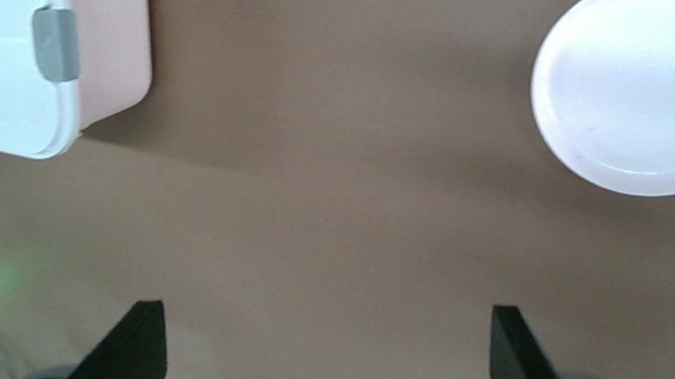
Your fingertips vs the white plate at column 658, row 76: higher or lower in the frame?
lower

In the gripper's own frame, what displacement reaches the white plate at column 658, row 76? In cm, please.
25.4 centimeters to the right, 5.8 centimeters up, 30.3 centimeters forward

